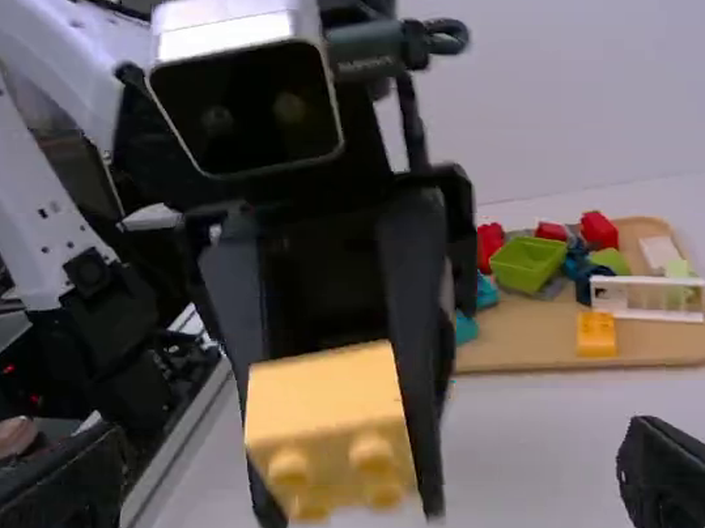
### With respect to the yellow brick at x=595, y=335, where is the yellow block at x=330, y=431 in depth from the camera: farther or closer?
closer

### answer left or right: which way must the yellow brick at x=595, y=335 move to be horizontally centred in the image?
left

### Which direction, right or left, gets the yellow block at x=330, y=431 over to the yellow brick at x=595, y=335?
right

